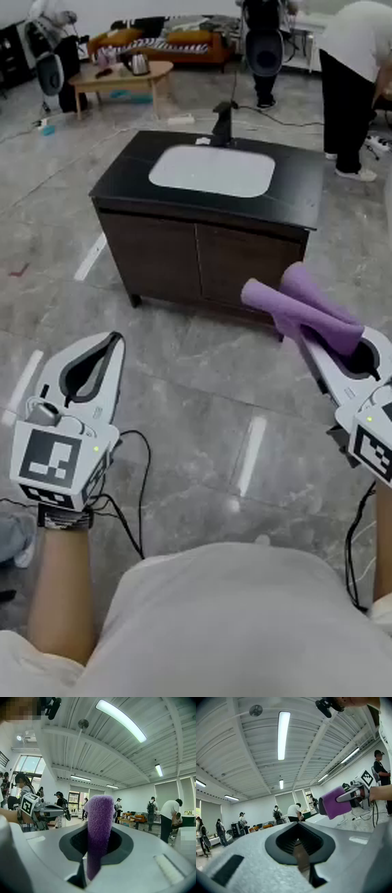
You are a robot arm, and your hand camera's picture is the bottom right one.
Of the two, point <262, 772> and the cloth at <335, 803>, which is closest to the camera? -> The cloth at <335, 803> is closer.
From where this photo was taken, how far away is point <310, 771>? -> The depth is 10.5 feet.
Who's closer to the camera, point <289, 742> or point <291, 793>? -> It looks like point <289, 742> is nearer.
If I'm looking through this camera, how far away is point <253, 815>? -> Point <253, 815> sits about 12.7 feet away.
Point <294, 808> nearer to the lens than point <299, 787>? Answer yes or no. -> yes
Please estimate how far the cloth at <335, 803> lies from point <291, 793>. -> About 15.9 feet, straight-line.
